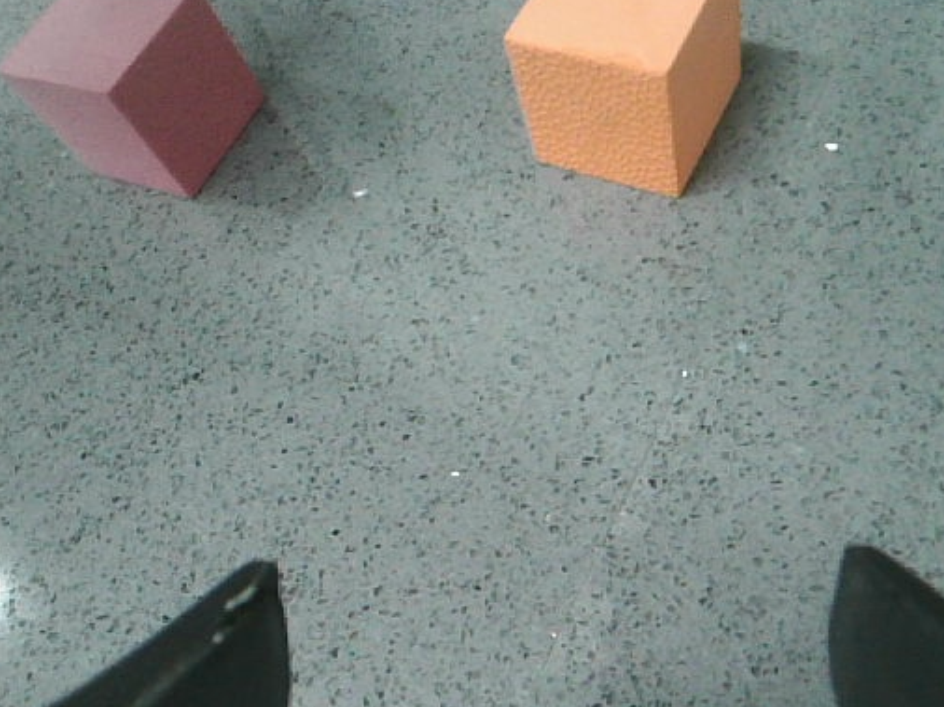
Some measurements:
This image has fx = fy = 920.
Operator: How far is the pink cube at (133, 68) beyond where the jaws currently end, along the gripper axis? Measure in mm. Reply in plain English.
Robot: The gripper's remaining advance to be level with the pink cube at (133, 68) is 256 millimetres.
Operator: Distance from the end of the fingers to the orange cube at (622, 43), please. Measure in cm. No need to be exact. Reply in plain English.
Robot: Measured at the fingertips, my distance to the orange cube at (622, 43) is 23 centimetres.
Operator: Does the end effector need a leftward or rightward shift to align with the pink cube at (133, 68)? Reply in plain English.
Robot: To center on the pink cube at (133, 68), the arm must translate left.
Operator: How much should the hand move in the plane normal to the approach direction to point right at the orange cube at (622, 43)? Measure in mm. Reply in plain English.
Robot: The in-plane displacement from the gripper axis to the orange cube at (622, 43) amounts to 17 millimetres to the right and 66 millimetres up.
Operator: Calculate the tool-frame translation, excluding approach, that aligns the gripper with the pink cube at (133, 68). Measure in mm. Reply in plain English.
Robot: The in-plane displacement from the gripper axis to the pink cube at (133, 68) amounts to 159 millimetres to the left and 56 millimetres up.
